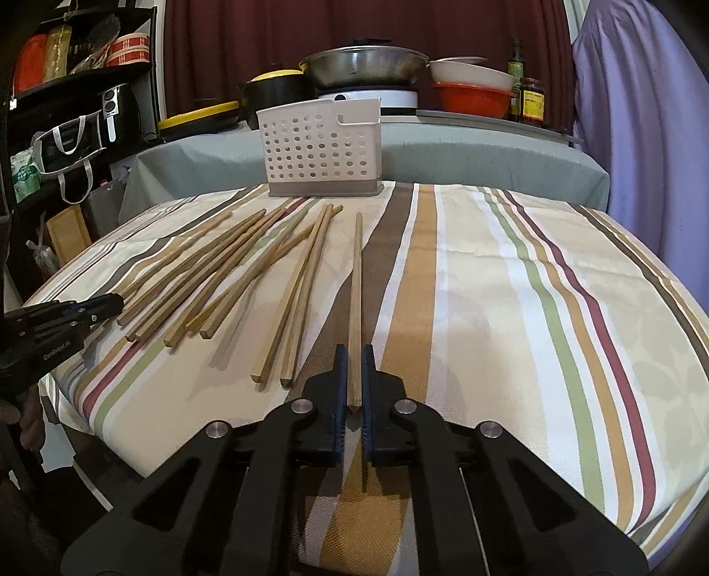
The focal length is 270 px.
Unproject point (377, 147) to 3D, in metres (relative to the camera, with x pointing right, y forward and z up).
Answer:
(0.032, 0.350, 0.196)

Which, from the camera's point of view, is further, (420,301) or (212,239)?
(212,239)

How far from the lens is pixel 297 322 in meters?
0.16

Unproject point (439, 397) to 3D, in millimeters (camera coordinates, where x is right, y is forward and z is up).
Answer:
(39, 114, -51)

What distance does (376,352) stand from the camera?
5.52 inches

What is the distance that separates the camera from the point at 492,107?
1.551 ft

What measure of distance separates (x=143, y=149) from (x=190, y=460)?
1324 mm

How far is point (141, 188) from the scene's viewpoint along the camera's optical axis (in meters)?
0.66

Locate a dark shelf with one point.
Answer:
[79,98]

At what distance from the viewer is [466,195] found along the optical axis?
365 mm

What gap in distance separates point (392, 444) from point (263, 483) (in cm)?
3.4

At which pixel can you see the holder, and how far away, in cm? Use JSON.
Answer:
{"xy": [318, 146], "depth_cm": 35.1}

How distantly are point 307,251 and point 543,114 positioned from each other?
0.68 m

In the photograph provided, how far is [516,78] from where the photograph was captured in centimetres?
45.5

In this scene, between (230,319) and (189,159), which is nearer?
(230,319)

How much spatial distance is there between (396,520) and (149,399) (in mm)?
138

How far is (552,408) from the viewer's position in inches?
3.81

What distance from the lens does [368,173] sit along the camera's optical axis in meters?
0.36

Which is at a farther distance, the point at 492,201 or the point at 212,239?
the point at 492,201

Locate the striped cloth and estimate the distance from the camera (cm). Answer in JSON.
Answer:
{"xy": [510, 310], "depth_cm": 15.8}
